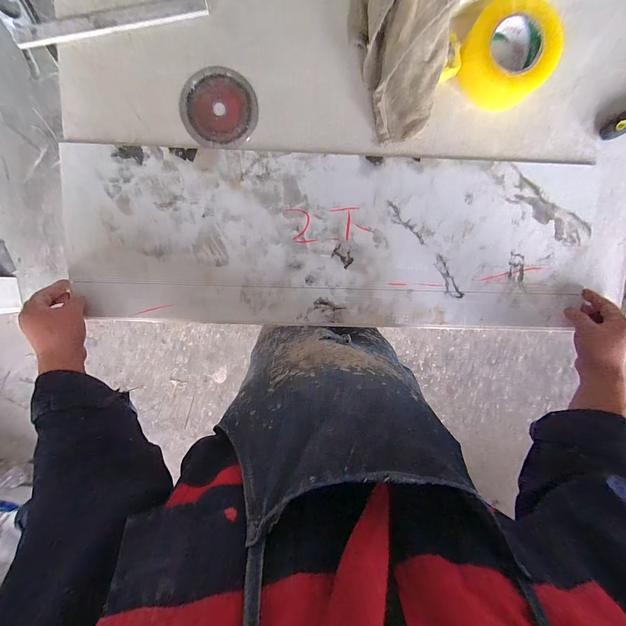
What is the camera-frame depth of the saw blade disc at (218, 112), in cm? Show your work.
Edge pixels: (218, 66), (218, 148)
True size across the view ~ 13.0 cm
Size in pixels = 148 - 66 = 82 px
Focal length ~ 280 px
Depth = focal length * true size / size in pixels = 280 * 13.0 / 82 = 44.4 cm
